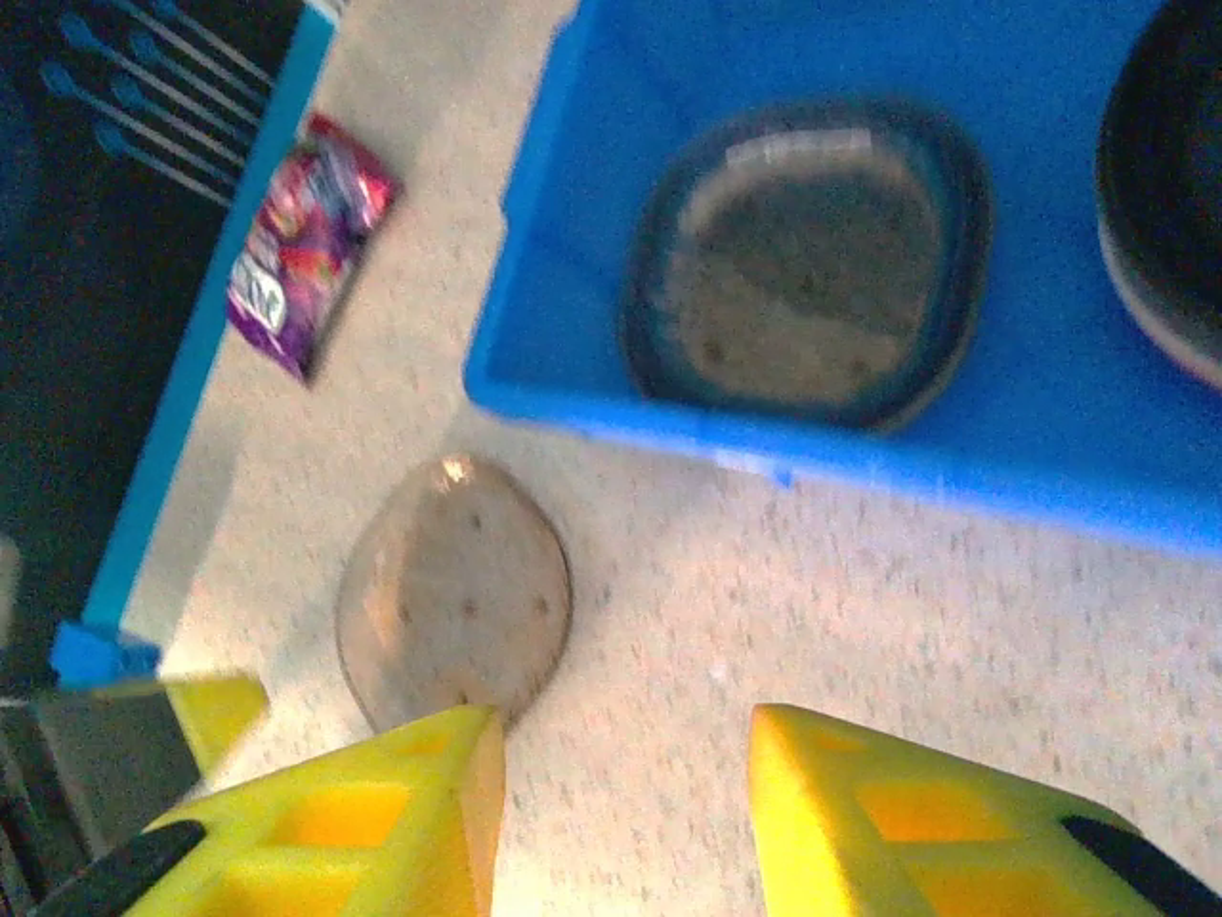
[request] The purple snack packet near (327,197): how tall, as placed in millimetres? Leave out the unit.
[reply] 46
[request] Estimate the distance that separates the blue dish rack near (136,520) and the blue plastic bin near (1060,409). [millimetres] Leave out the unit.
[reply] 625
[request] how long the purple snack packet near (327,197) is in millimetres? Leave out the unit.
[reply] 153
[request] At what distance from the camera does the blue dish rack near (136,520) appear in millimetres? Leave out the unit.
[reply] 582
